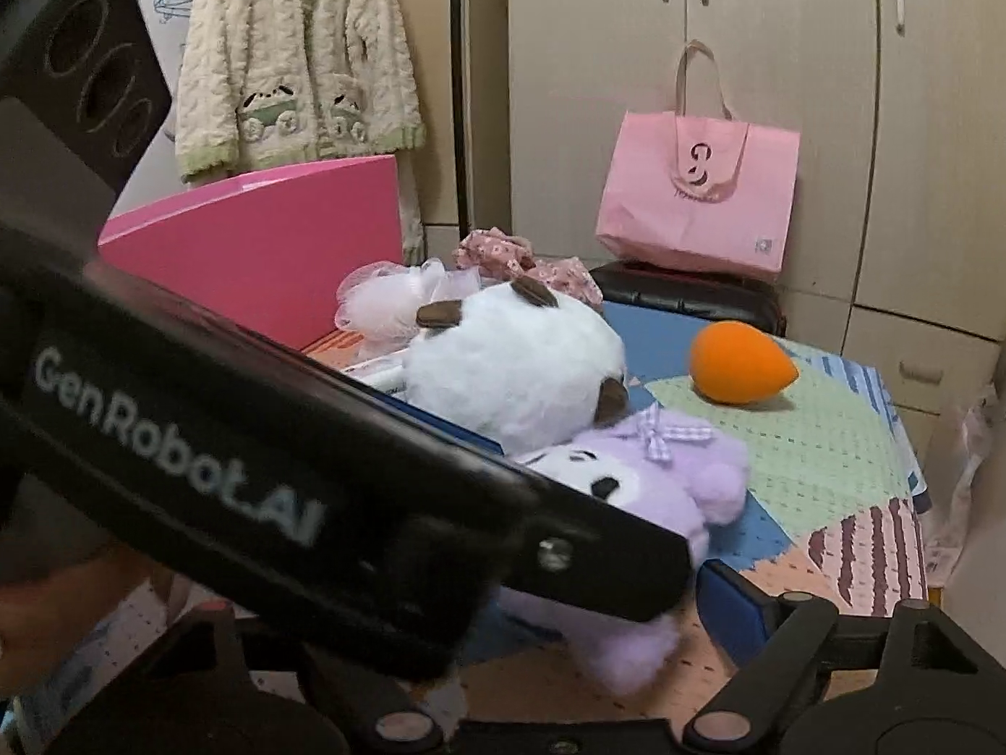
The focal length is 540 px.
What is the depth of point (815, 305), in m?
0.93
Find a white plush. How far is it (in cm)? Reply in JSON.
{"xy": [519, 375], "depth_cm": 17.7}
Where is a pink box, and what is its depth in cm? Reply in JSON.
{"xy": [262, 247], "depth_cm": 26.1}
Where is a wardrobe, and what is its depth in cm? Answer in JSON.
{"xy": [905, 61], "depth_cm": 60.9}
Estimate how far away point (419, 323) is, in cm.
19.1
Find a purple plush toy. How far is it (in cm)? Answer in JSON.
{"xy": [660, 466], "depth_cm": 16.1}
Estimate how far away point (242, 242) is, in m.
0.25
